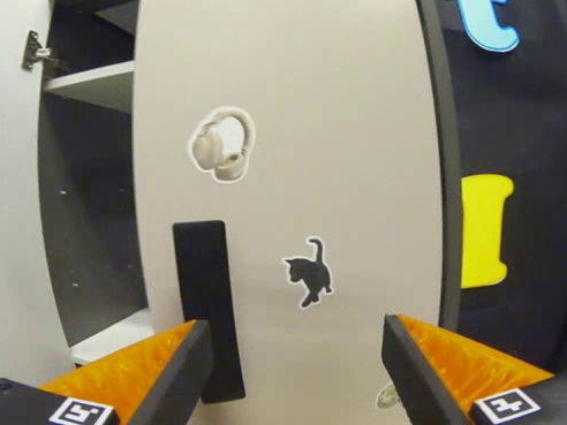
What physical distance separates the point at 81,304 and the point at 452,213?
53.5 cm

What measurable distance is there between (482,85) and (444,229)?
69.0cm

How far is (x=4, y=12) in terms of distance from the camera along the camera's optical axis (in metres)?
0.288

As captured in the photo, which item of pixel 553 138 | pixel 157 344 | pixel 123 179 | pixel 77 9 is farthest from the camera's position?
pixel 553 138

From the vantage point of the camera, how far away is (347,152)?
0.293 meters

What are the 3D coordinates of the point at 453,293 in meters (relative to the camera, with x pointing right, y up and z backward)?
(0.167, -0.097, -0.334)

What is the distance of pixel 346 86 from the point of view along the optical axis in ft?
0.940

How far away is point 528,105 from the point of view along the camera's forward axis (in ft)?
2.550

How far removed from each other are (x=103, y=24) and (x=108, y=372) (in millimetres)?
638

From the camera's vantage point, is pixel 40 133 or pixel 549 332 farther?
pixel 549 332

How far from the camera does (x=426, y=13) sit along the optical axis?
30.0cm

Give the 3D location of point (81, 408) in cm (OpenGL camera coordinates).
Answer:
(-5.3, -6.2, -7.4)

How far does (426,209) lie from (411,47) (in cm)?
17.5

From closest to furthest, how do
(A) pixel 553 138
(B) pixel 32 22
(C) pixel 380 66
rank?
(C) pixel 380 66 < (B) pixel 32 22 < (A) pixel 553 138

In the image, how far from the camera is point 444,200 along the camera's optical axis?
32.5 centimetres

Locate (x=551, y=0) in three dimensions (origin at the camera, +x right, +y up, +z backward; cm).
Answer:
(82.9, 68.4, -71.3)

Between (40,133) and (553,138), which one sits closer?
(40,133)

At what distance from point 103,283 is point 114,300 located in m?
0.049

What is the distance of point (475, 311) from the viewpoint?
2.833ft

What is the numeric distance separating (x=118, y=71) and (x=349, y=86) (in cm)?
28.6

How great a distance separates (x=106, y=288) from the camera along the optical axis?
1.890 ft

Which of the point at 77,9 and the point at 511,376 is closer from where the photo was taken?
the point at 511,376

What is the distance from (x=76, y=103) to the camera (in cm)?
48.8
